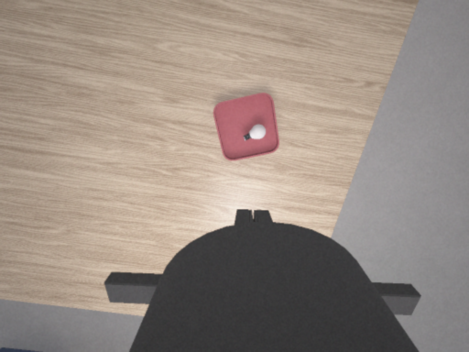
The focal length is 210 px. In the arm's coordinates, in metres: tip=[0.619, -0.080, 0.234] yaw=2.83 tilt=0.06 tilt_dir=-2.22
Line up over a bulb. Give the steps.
Bulb: at (256, 132)
Spot straight below the gripper: (241, 143)
Error right in the image ≈ 0.021 m
Error up in the image ≈ 0.023 m
Image right, in the arm's axes = (cos(yaw), sin(yaw)) = (cos(2.83), sin(2.83)) = (-0.952, 0.307)
Image up, in the arm's axes = (-sin(yaw), cos(yaw)) = (-0.307, -0.952)
Move = error right * image right + error up * image up = 0.021 * (-0.952, 0.307) + 0.023 * (-0.307, -0.952) = (-0.027, -0.015) m
Target = tip + move = (0.619, -0.080) + (-0.027, -0.015) = (0.592, -0.095) m
Distance to move = sqrt((-0.027)^2 + (-0.015)^2) = 0.031 m
Lined up before the move (within 0.02 m)? 0.031 >= 0.02, so no
